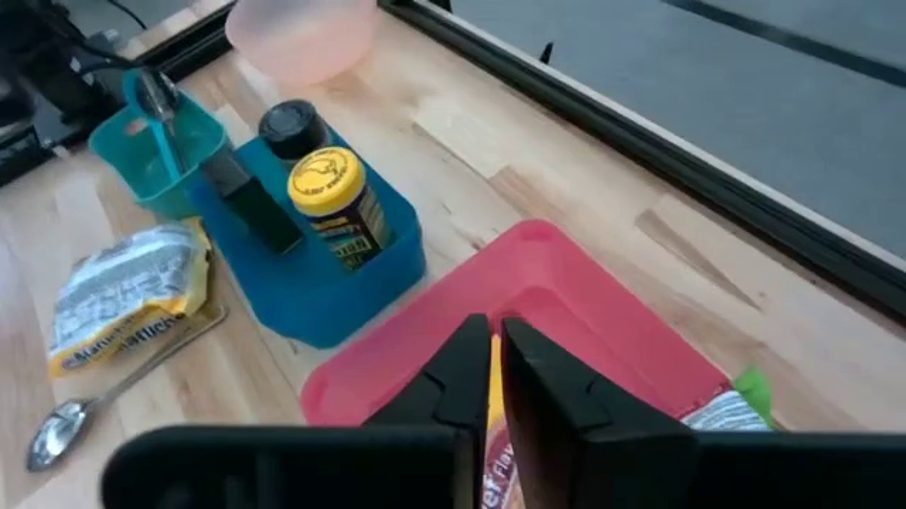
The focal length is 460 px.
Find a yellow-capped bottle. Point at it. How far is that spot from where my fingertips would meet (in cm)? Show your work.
Where the fingertips would meet: pixel (499, 336), depth ≈ 10.9 cm
Yellow-capped bottle: pixel (331, 195), depth ≈ 27.9 cm
Ahead = object depth - fingertip depth = 27.9 - 10.9 = 17.0 cm
Right of the fingertips ≈ -8.5 cm
Down from the fingertips ≈ -5.6 cm
Distance = sqrt(ahead^2 + right^2 + down^2) = sqrt(17.0^2 + (-8.5)^2 + (-5.6)^2) = 19.8 cm
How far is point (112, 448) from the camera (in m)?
0.342
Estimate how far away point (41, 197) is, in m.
0.524
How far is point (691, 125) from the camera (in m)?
1.491
